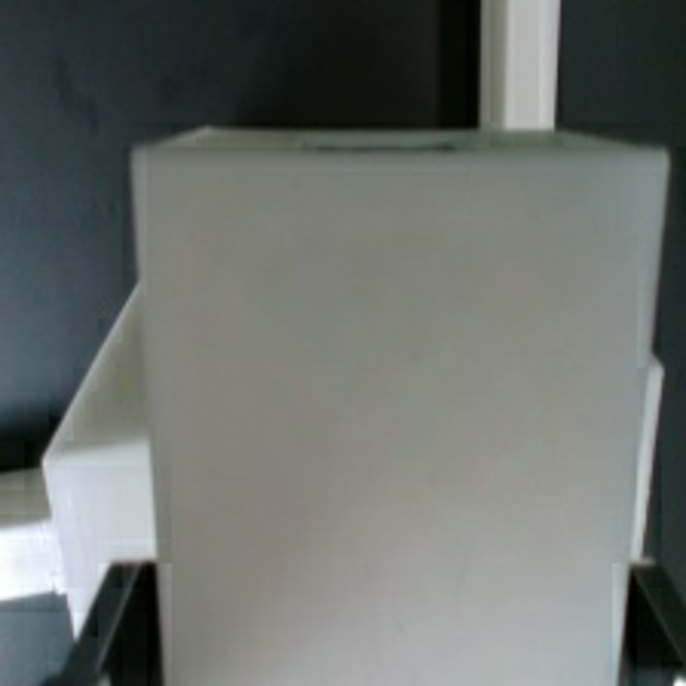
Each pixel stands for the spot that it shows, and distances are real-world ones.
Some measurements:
Question: So how far is the spot at (209, 424) from the spot at (589, 102)? Use a full sentence.
Answer: Measured point to point, the spot at (209, 424) and the spot at (589, 102) are 20.5 centimetres apart.

Question: What's the range from the camera to the spot at (310, 93)? Use a full sentence.
Answer: The z-distance from the camera to the spot at (310, 93) is 20.7 centimetres.

Question: Can you tell how far the spot at (209, 424) is from the camera? Use a full sentence.
Answer: Along the camera's viewing axis, the spot at (209, 424) is 7.4 centimetres out.

Question: Is the spot at (626, 130) at less than 10 centimetres from the camera? Write 1 for yes and 0 for no.
Answer: 0

Question: Please determine how far apart the spot at (561, 65) and the spot at (99, 166) are. Use a full sentence.
Answer: The spot at (99, 166) lies at a distance from the spot at (561, 65) of about 20.2 centimetres.

Question: Along the viewing direction, how far away is the spot at (99, 166)? Use a full sentence.
Answer: The camera is separated from the spot at (99, 166) by 20.7 centimetres.

